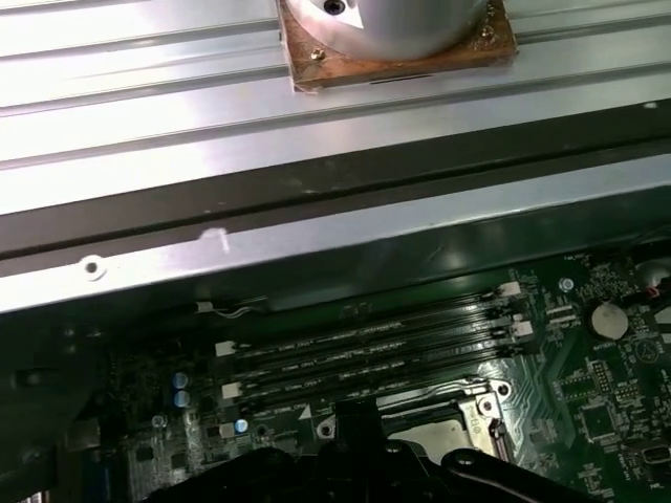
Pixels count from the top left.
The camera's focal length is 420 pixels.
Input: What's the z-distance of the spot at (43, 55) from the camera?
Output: 283 mm.
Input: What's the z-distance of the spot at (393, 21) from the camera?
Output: 252 mm.
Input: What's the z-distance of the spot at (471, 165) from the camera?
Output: 83 mm.
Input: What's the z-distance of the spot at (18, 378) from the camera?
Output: 127 mm.
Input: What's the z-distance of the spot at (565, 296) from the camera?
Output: 230 mm.
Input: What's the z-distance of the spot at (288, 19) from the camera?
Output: 283 mm.
